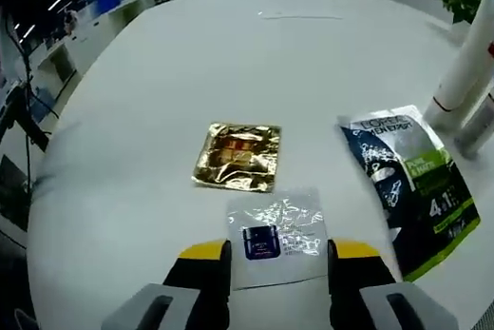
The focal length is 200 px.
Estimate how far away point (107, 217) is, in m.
0.127
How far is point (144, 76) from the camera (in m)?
0.240
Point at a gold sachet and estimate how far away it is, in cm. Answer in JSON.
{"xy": [238, 155], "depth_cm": 16.3}
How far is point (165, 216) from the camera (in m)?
0.133
